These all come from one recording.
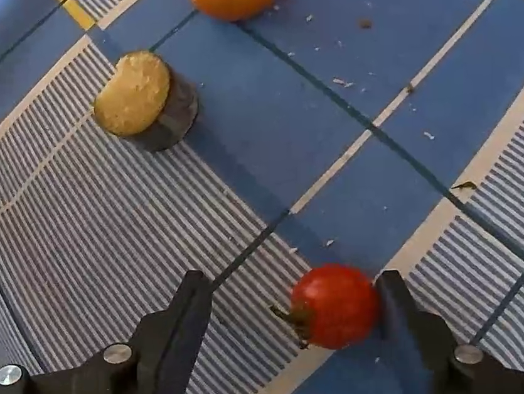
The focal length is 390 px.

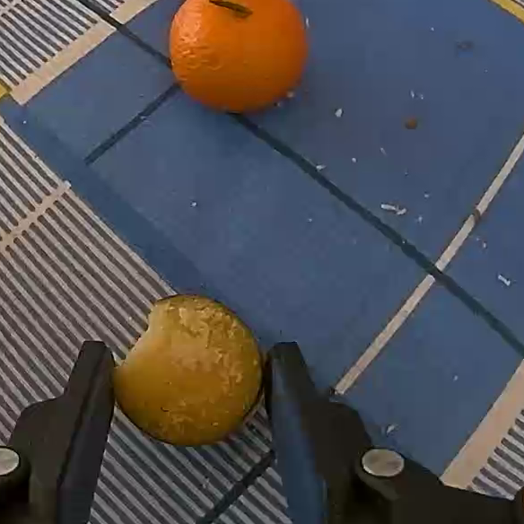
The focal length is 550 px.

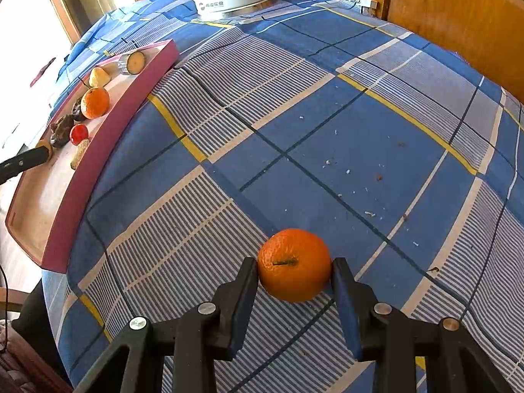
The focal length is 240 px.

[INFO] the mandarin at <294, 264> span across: 0.036 meters
